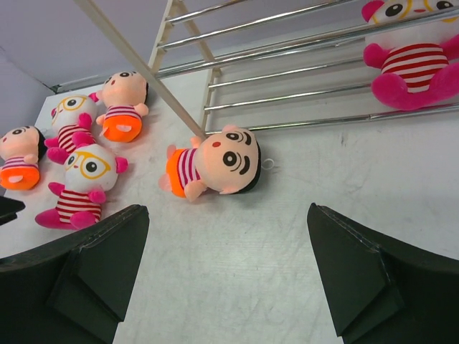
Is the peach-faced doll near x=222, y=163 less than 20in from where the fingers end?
yes
